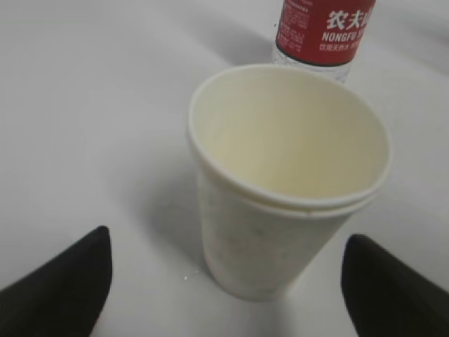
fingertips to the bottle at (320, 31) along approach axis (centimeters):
16
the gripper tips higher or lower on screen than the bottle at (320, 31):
lower
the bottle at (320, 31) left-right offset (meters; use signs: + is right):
+0.06
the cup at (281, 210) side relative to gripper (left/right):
right
